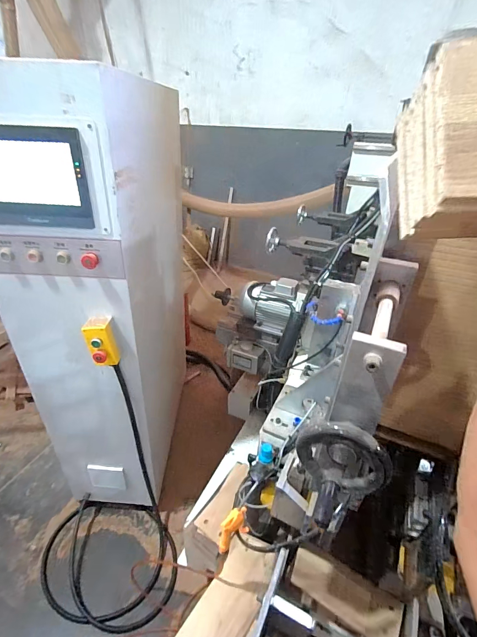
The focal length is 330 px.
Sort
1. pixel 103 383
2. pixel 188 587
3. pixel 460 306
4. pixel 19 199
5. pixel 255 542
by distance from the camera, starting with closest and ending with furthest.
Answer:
pixel 460 306 → pixel 19 199 → pixel 255 542 → pixel 103 383 → pixel 188 587

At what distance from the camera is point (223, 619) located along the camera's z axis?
0.766m

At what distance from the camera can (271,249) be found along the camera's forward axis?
4.012 ft

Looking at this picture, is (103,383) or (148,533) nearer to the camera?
(103,383)

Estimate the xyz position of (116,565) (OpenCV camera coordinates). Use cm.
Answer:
(-50.3, 101.1, 124.3)

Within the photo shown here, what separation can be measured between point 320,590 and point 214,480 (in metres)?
0.501

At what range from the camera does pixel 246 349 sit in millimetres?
1322

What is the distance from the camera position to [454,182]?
26.7 centimetres

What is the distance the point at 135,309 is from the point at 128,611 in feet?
3.692

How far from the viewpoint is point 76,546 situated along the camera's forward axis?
128.3cm

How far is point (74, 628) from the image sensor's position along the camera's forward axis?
1049 millimetres

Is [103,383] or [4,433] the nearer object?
[103,383]

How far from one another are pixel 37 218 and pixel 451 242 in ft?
2.947

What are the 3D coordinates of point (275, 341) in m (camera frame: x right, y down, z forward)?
(0.137, 0.099, 1.293)

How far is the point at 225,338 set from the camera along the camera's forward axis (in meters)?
1.369

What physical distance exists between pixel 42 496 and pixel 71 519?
23.7cm

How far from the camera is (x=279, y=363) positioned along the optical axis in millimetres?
1111

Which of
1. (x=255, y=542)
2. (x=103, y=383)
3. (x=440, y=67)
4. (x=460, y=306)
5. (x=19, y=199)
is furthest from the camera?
(x=103, y=383)

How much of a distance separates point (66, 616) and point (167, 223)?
1.509 metres

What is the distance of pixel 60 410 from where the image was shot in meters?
1.141

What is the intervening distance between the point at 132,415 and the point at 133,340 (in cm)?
30.6

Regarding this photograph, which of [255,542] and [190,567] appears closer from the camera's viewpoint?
[255,542]

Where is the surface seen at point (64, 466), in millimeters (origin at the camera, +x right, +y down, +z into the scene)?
(-723, 616, 1269)
